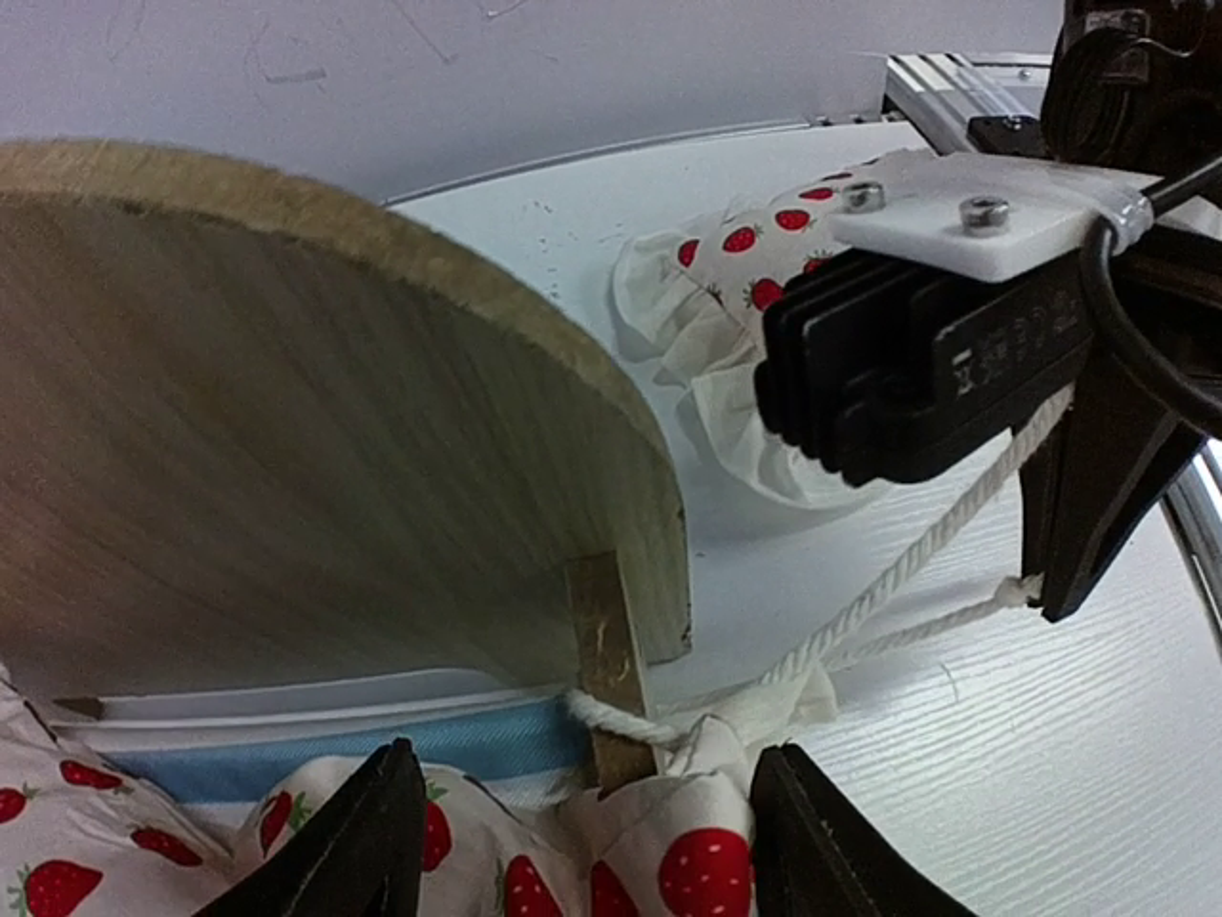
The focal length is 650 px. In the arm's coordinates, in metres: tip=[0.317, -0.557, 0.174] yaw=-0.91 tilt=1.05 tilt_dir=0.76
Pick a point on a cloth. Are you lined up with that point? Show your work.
Cloth: pixel (650, 860)
Where the gripper would land, going straight down: (660, 815)
Error right in the image ~ 0.009 m
Error up in the image ~ -0.012 m
Image right, in the arm's axes = (cos(yaw), sin(yaw)) = (cos(-0.91), sin(-0.91)) = (0.614, -0.790)
Image up, in the arm's axes = (-sin(yaw), cos(yaw)) = (0.790, 0.614)
Move = error right * image right + error up * image up = 0.009 * (0.614, -0.790) + (-0.012) * (0.790, 0.614) = (-0.004, -0.014) m
New position = tip + move = (0.317, -0.557) + (-0.004, -0.014) = (0.313, -0.571) m
Distance to move = sqrt((-0.004)**2 + (-0.014)**2) = 0.015 m
Lined up (within 0.02 m)? 0.015 < 0.02, so yes
